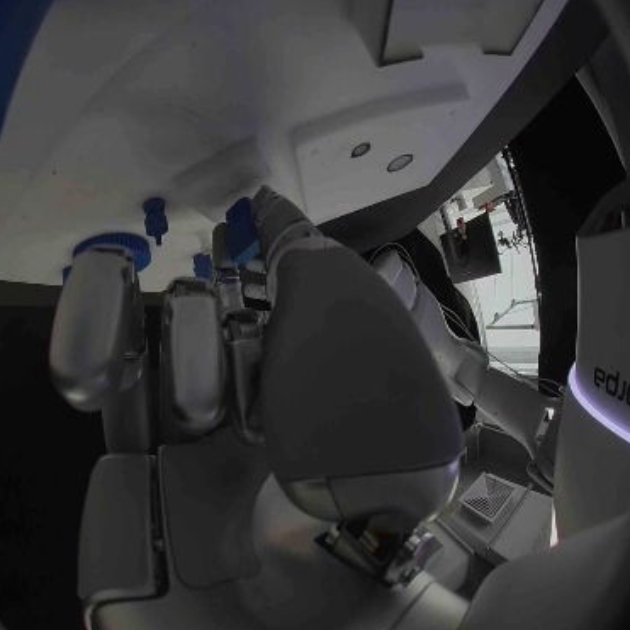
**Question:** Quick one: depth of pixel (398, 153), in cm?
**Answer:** 14.4

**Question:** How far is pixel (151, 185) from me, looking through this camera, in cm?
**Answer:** 9.0

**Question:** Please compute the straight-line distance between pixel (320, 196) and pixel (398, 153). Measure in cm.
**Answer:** 6.6

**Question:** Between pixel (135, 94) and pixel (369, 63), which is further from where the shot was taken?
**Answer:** pixel (369, 63)

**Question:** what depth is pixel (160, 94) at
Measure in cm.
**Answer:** 5.1

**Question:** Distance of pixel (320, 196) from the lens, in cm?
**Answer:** 17.3

